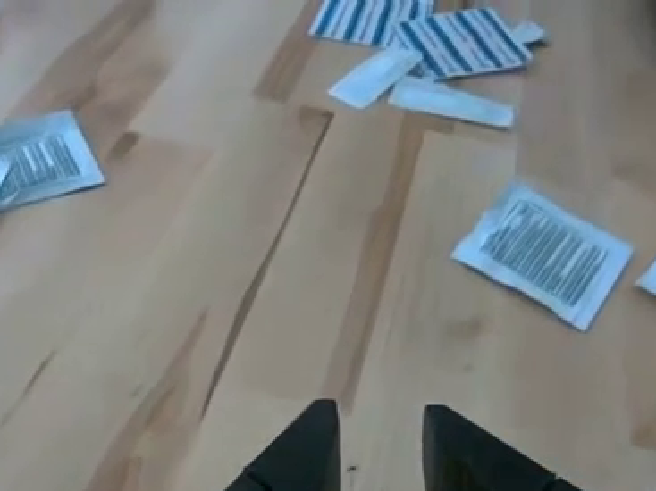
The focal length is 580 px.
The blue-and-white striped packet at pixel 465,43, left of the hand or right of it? Should be right.
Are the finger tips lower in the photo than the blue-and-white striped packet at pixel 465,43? Yes.
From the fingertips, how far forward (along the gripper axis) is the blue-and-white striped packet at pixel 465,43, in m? 0.253 metres ahead.
